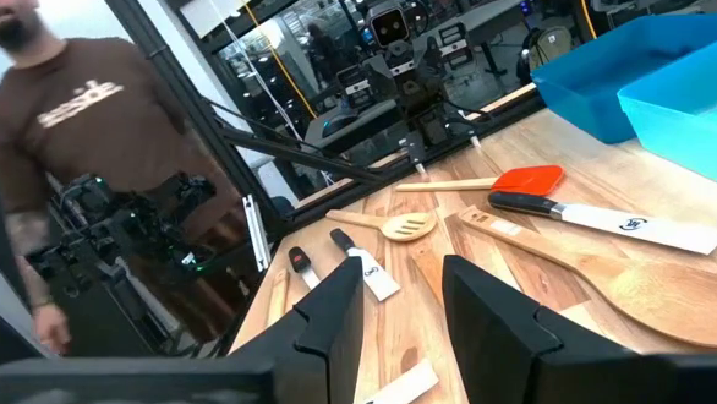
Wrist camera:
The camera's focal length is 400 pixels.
(1) Which one is more in the foreground, point (554,157) or point (242,134)?
Solution: That's point (554,157).
(2) I want to know how far point (518,371) is from the camera. In mm, please.
Solution: Maybe 63 mm.
(3) Depth ordering question: point (664,160) in front of point (499,101) relative to the camera?
Solution: yes
(4) So how far away from us is point (640,217) in this picture, in mm?
Solution: Depth: 336 mm.
(5) How far is it from point (640,217) over to point (518,371), in mm?
Solution: Roughly 351 mm in a straight line.
(6) Tell me how far into the scene point (332,257) sits, measured from the camera. In mm, please.
Solution: Close to 594 mm.
